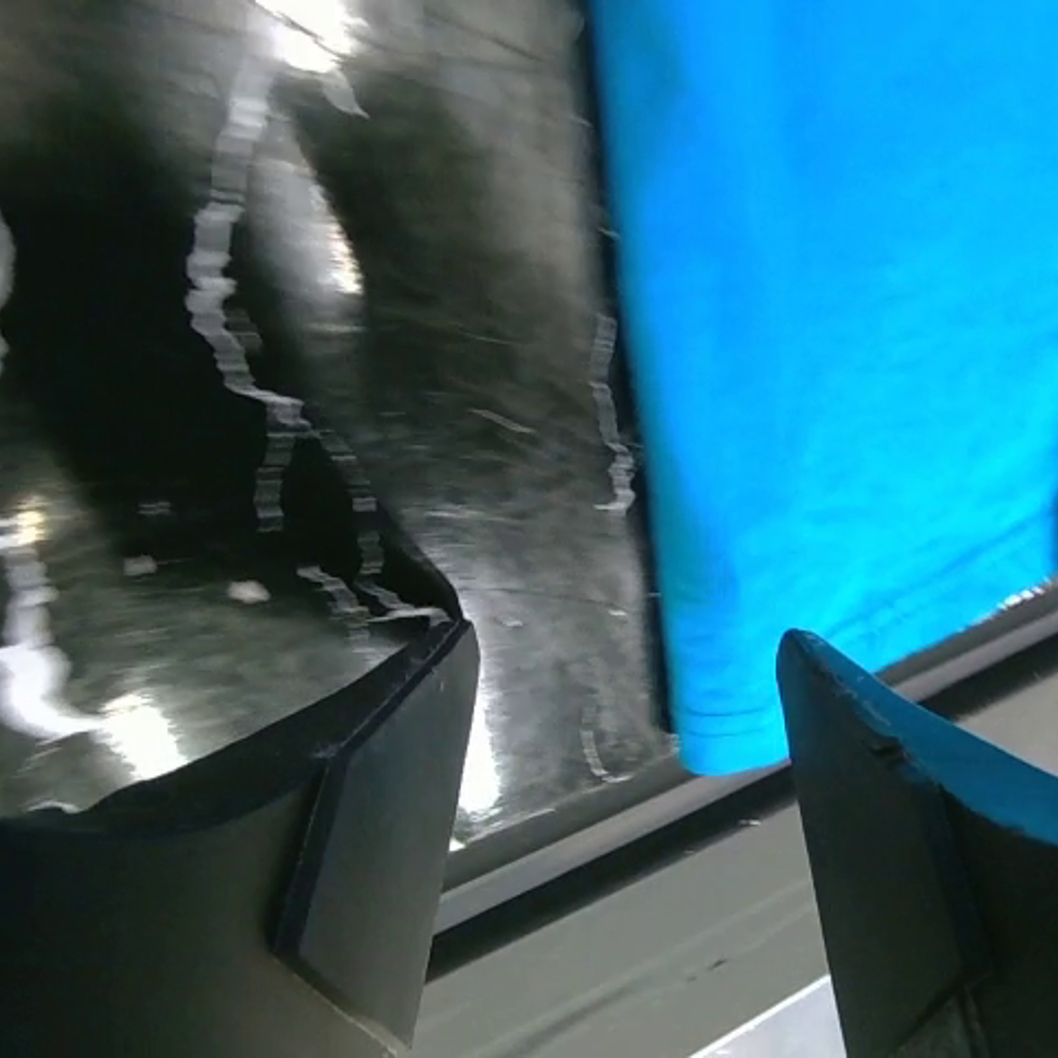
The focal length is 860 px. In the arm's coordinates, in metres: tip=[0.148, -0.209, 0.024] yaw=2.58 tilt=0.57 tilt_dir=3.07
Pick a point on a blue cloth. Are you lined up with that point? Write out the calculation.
Blue cloth: at (979, 274)
Where the gripper would land: (584, 595)
Offset right in the image ≈ 0.082 m
Offset up in the image ≈ 0.050 m
Image right, in the arm's axes = (cos(yaw), sin(yaw)) = (cos(2.58), sin(2.58)) = (-0.846, 0.533)
Image up, in the arm's axes = (-sin(yaw), cos(yaw)) = (-0.533, -0.846)
Move = offset right × image right + offset up × image up = 0.082 × (-0.846, 0.533) + 0.050 × (-0.533, -0.846) = (-0.096, 0.001) m
Goal = tip + move = (0.148, -0.209) + (-0.096, 0.001) = (0.052, -0.208) m
Length of the move = √((-0.096)² + 0.001²) = 0.096 m
Lined up (within 0.02 m)? 0.096 ≥ 0.02, so no
